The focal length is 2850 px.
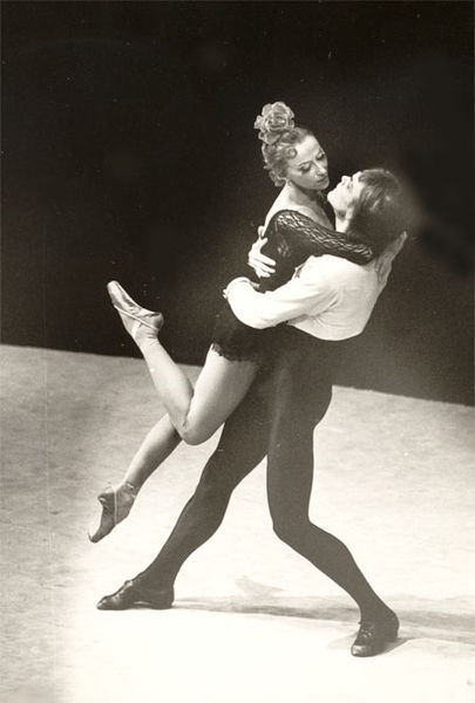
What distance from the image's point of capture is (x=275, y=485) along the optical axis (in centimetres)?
992

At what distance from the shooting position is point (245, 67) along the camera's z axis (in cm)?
1227

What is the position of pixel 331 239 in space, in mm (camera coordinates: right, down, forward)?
(319, -380, 9664)

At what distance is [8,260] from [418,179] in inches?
113

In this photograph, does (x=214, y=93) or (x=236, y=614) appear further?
(x=214, y=93)

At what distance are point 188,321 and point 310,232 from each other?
1.74 m

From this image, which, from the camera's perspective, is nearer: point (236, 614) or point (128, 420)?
point (236, 614)

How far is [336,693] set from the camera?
969 centimetres

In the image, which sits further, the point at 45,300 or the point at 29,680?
the point at 45,300

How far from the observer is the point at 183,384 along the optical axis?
10006 millimetres

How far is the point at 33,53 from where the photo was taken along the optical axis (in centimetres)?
1253

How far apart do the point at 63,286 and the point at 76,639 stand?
125 inches

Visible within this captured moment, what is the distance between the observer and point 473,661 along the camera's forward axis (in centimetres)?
999

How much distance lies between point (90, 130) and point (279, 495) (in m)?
2.68

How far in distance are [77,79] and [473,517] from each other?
8.07ft

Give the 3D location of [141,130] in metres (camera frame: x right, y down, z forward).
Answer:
(-0.40, -0.92, 11.89)

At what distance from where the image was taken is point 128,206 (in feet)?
39.9

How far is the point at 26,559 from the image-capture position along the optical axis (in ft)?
36.4

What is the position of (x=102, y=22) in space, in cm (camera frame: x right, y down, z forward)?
(-58, -141, 1218)

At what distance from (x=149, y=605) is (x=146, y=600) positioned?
2 cm

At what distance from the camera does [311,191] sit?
32.5 feet
